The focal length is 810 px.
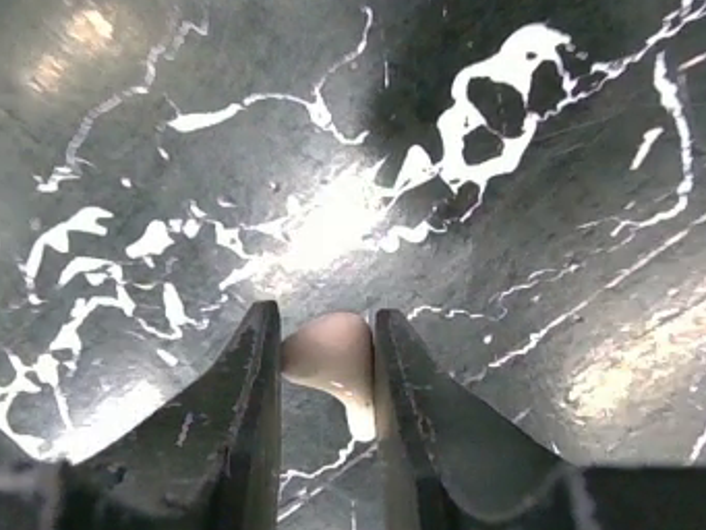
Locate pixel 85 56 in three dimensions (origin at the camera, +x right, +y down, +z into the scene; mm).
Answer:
(-69, -54, 205)

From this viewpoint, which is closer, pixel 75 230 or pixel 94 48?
pixel 94 48

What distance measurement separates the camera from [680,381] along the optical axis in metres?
0.212

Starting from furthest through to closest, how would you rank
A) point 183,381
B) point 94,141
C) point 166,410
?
point 183,381 → point 94,141 → point 166,410

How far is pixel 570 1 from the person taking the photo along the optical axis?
0.590 ft

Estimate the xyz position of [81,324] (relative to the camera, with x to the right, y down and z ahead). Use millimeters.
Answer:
(-79, 17, 237)

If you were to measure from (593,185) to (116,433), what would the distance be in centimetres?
15.8

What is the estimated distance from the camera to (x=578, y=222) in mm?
200

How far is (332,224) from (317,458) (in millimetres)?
73

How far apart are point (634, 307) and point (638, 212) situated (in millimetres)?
25

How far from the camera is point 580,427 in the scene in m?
0.222

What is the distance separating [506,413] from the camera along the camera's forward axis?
8.81 inches

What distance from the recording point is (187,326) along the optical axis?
0.231 m

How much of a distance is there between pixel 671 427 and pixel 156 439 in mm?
168

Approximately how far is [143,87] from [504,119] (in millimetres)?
91

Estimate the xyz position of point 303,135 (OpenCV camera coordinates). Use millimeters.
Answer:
(-13, -33, 203)

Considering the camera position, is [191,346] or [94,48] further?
[191,346]

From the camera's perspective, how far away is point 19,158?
21.9cm

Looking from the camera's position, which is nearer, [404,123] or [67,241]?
[404,123]

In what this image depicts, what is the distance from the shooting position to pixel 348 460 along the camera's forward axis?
0.239 meters

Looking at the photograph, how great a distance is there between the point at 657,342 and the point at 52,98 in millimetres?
169

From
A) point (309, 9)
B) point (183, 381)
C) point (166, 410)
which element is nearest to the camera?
point (166, 410)

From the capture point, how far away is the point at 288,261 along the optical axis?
21.7 centimetres
